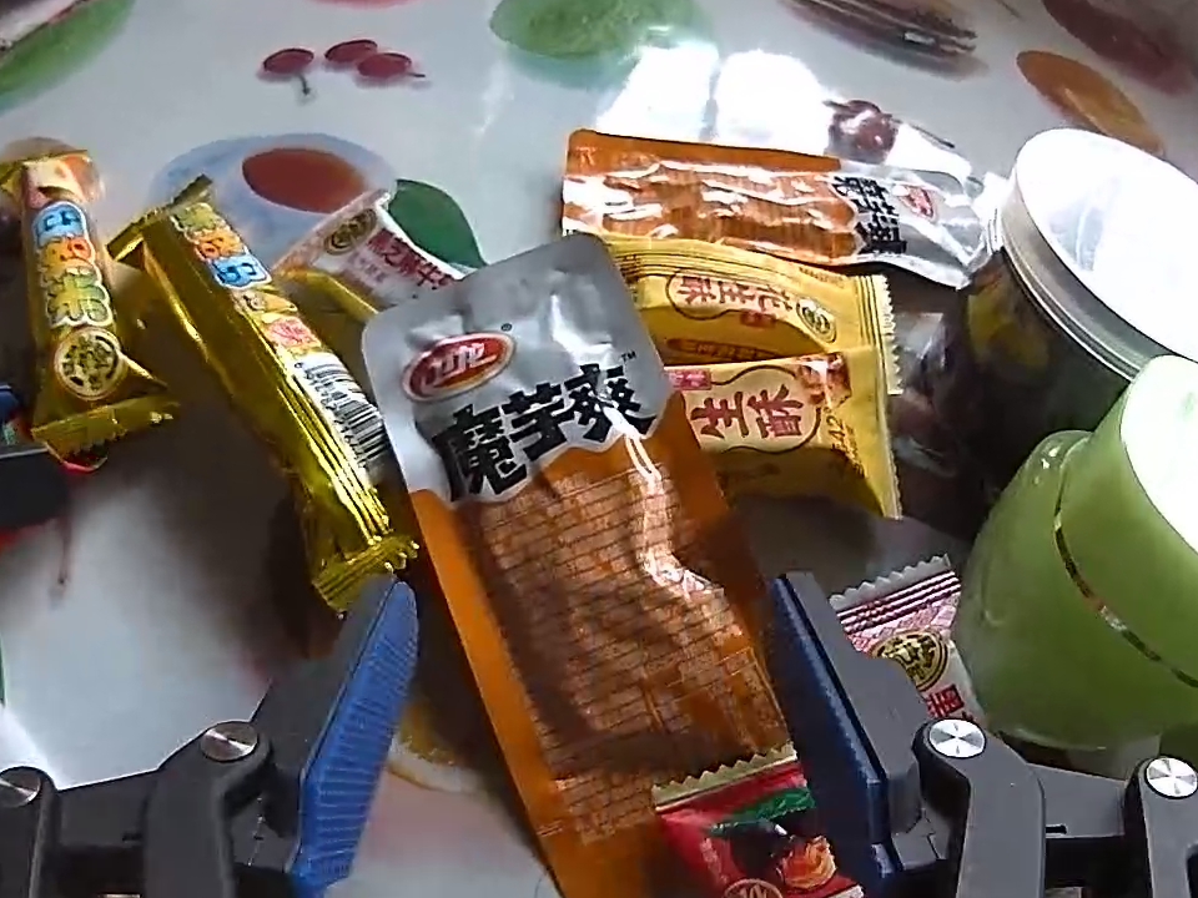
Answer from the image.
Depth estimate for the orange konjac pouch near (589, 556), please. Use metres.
0.127 m
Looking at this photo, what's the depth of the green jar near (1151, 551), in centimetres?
8.1 cm
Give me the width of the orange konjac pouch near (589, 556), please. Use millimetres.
51 mm
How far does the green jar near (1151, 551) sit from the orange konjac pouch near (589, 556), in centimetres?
8.9 cm
